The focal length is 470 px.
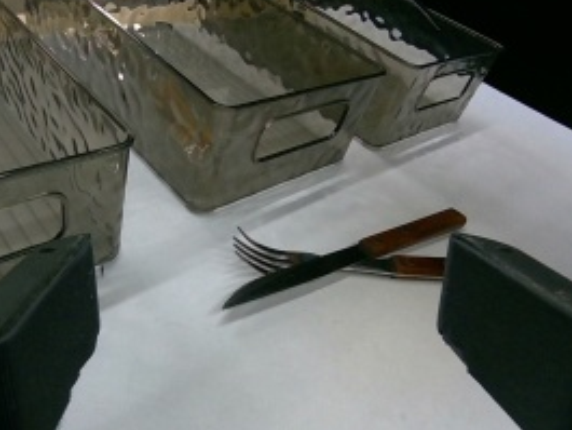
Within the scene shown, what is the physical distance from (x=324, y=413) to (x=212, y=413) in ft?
0.171

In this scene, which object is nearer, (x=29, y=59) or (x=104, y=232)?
(x=104, y=232)

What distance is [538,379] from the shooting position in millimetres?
79

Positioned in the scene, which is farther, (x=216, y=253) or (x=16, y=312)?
(x=216, y=253)

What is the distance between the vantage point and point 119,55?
0.944 ft

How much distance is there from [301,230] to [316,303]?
2.31 inches

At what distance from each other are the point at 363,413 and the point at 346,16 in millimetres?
469

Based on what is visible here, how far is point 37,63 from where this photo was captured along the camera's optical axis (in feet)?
0.809

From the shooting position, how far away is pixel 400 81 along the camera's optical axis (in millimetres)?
370

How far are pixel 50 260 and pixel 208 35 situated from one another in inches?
16.45

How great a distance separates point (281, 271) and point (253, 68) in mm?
231

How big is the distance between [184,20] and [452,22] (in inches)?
10.45

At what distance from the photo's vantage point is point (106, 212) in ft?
0.701

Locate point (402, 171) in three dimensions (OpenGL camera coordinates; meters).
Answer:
(0.093, 0.035, -0.394)

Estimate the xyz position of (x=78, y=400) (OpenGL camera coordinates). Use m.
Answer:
(-0.086, -0.077, -0.183)

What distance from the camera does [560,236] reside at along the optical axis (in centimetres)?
38.8

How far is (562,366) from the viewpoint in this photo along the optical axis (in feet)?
0.244

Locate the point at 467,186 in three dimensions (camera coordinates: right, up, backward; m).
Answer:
(0.147, 0.023, -0.405)

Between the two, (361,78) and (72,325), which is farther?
(361,78)

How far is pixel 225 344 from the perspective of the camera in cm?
22.5

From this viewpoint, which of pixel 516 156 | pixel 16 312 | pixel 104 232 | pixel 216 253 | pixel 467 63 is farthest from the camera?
pixel 516 156

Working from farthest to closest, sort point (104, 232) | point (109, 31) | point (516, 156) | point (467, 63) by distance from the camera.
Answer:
point (516, 156)
point (467, 63)
point (109, 31)
point (104, 232)

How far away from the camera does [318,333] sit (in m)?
0.247
